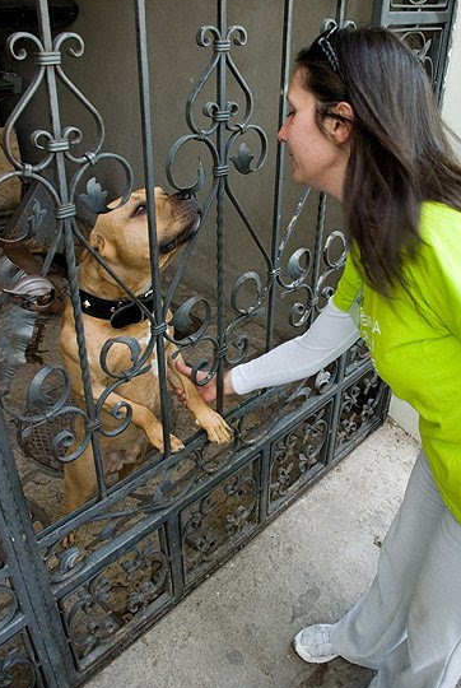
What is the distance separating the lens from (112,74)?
4477 mm

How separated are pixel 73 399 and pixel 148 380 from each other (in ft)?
1.09

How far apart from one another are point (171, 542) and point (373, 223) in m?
1.47

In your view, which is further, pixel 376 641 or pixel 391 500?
pixel 391 500

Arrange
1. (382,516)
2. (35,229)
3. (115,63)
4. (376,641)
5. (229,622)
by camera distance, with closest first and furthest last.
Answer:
(35,229) < (376,641) < (229,622) < (382,516) < (115,63)

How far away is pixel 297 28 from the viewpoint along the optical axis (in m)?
2.97

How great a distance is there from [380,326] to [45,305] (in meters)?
0.78

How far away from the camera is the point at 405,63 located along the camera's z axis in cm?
114

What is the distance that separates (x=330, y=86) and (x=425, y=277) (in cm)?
45

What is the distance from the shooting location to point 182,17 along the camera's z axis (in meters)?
3.66

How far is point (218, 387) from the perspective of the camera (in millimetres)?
1997

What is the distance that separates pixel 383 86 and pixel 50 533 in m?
1.45

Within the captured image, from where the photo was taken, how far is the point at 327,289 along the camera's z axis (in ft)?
7.75

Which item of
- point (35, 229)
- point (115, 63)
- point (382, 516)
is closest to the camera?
point (35, 229)

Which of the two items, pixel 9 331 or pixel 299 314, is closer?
pixel 9 331

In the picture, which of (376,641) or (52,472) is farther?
(52,472)

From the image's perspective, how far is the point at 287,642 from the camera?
83.2 inches

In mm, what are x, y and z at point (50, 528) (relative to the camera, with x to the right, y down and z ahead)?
(-527, 538, 1644)

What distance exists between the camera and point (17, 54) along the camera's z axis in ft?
3.45

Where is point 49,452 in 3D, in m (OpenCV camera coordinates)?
(-0.97, 0.58, 2.99)

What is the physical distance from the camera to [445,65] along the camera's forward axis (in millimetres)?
2330

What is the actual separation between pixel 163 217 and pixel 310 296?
2.64 feet

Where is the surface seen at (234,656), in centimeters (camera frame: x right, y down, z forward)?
(2, 114, 207)
